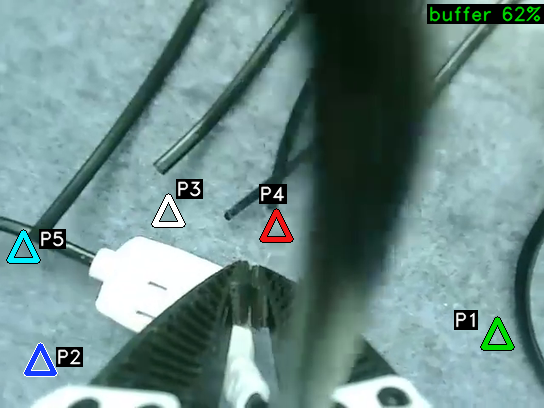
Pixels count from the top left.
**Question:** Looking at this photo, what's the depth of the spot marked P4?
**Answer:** Depth: 14.6 cm.

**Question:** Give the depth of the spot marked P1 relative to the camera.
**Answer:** Close to 14.5 cm.

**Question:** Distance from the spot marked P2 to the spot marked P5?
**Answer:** ~4.9 cm

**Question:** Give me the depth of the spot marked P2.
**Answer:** It's roughly 16.3 cm from the lens.

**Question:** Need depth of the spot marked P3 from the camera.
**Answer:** Maybe 14.9 cm.

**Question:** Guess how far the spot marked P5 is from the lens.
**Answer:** Somewhere near 15.6 cm.

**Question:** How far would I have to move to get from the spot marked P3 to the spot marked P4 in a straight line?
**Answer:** roughly 4.2 cm

